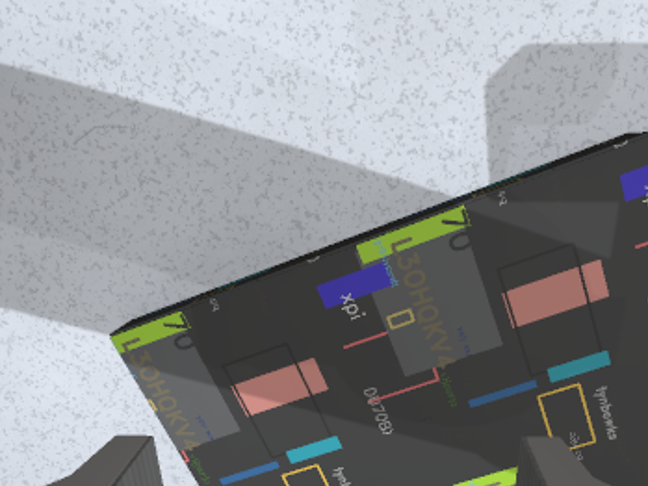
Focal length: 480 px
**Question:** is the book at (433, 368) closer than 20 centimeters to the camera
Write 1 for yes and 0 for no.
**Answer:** 1

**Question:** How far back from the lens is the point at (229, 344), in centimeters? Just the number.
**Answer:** 17.2

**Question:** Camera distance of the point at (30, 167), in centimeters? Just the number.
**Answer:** 18.6

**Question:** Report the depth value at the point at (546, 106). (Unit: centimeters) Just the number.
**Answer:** 15.6

